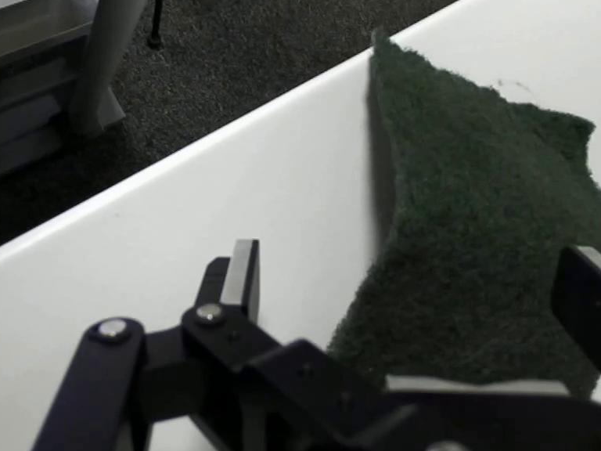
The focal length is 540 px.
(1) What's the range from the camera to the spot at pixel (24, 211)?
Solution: It's 0.942 m away.
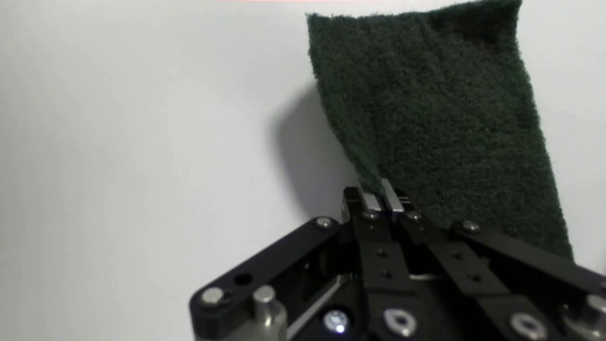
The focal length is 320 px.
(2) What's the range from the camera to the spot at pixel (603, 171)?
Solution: It's 0.175 m away.
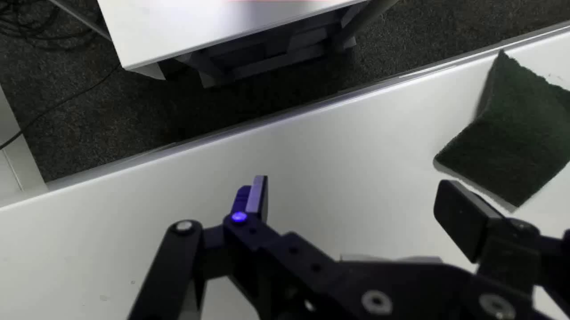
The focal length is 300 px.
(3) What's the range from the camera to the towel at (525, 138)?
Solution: It's 0.320 m away.
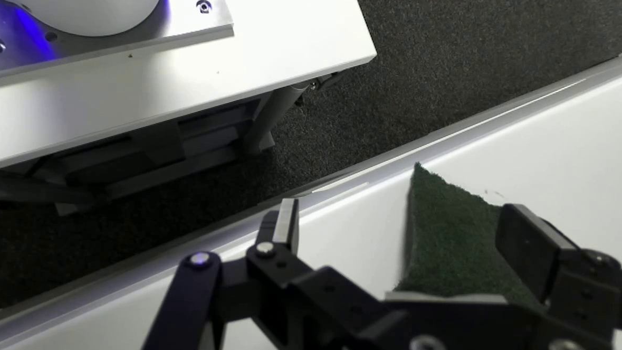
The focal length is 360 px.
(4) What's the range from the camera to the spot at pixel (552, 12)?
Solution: It's 1.601 m away.
